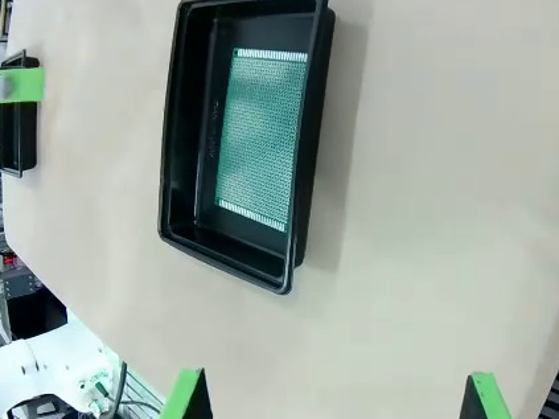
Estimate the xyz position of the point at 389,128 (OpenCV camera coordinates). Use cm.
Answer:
(6.1, -4.6, 26.0)

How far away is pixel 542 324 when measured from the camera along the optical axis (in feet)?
0.68

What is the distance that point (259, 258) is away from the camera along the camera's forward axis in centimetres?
32.5

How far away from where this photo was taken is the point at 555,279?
20.3cm

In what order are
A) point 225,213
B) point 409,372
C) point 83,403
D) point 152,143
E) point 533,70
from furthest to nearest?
point 83,403 → point 152,143 → point 225,213 → point 409,372 → point 533,70

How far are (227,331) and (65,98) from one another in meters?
0.38

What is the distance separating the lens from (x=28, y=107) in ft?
2.04

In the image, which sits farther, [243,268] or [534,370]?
[243,268]

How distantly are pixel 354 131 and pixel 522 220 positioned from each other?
4.38 inches

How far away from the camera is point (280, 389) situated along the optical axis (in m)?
0.34

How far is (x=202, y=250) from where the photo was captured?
34.2cm

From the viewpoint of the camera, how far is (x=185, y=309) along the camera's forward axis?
417 millimetres

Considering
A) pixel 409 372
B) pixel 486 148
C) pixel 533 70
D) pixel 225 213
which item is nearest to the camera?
pixel 533 70

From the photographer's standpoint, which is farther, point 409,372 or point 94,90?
point 94,90

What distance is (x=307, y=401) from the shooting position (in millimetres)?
327

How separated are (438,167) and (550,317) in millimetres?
99

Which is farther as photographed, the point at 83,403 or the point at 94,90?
the point at 83,403

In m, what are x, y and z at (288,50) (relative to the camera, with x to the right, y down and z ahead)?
(0.005, -0.105, 0.302)

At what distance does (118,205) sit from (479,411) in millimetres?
433

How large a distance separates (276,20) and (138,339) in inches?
14.15

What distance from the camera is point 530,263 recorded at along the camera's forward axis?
0.693 feet

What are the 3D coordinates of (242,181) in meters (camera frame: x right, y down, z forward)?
(-0.027, -0.020, 0.345)

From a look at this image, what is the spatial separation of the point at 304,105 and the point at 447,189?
0.301ft
